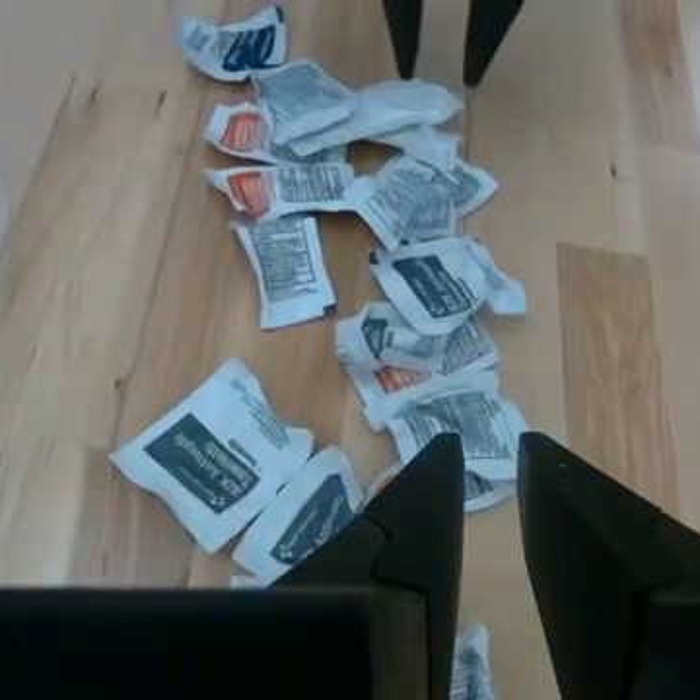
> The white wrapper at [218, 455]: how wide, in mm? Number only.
46
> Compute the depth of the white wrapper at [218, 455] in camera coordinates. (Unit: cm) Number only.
21.3
